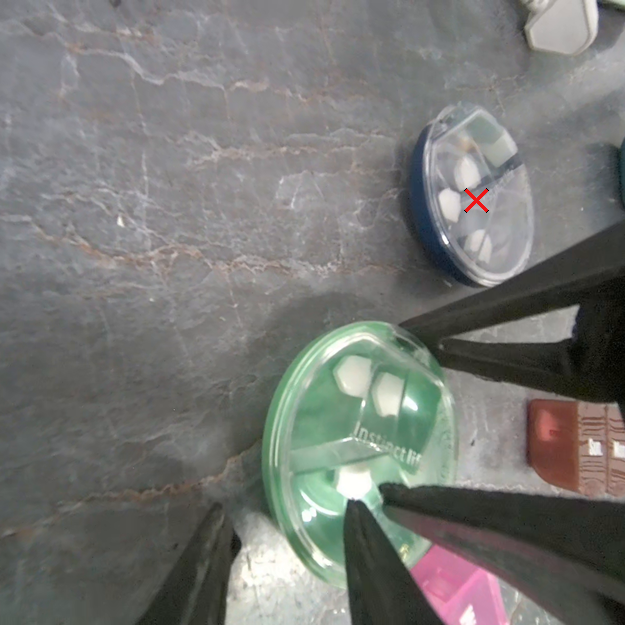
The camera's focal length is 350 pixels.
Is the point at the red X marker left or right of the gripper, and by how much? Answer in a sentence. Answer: The off-center distance of the point at the red X marker from the gripper centerline is 85 mm right.
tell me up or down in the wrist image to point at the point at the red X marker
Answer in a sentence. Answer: In the camera picture, the vertical way to aim at the point at the red X marker is up.
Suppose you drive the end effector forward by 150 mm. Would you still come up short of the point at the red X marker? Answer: Nope.
